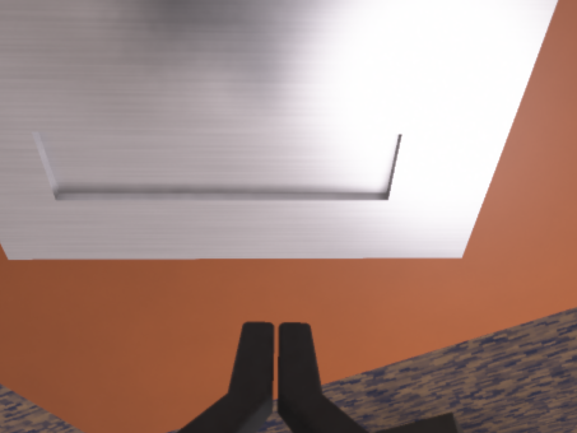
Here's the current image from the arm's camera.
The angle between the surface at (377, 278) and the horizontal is 0°.
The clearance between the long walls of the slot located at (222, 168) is 0.028 metres.
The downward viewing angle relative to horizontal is 50°.
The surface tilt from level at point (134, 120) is 0°.
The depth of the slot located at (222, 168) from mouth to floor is 0.005 metres.
